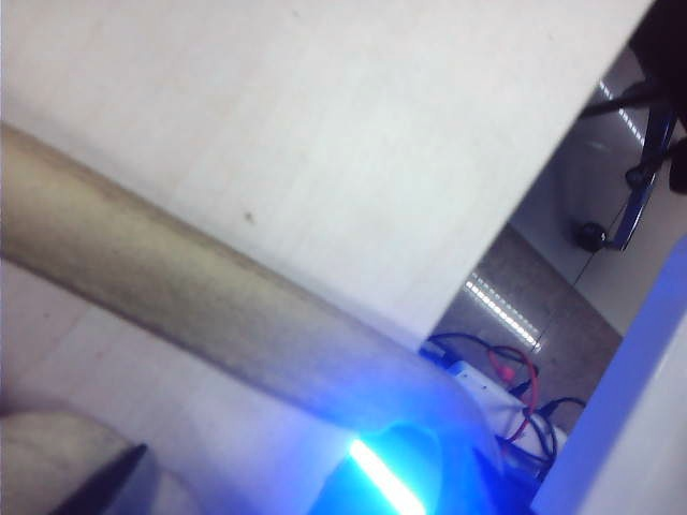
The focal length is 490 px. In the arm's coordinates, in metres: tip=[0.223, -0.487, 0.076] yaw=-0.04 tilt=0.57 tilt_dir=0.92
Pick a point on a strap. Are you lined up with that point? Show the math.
Strap: pixel (194, 291)
Going straight down, the gripper lands at: (267, 390)
Offset right in the picture ≈ -0.019 m
Offset up in the picture ≈ 0.028 m
Picture right, in the arm's axes = (cos(yaw), sin(yaw)) = (cos(-0.04), sin(-0.04)) = (0.999, -0.040)
Picture up, in the arm's axes = (-sin(yaw), cos(yaw)) = (0.040, 0.999)
Move = offset right * picture right + offset up * picture up = -0.019 * (0.999, -0.040) + 0.028 * (0.040, 0.999) = (-0.018, 0.029) m
New position = tip + move = (0.223, -0.487) + (-0.018, 0.029) = (0.205, -0.458) m
Length of the move = sqrt((-0.018)^2 + 0.029^2) = 0.034 m
Lined up (within 0.02 m)? 0.034 >= 0.02, so no
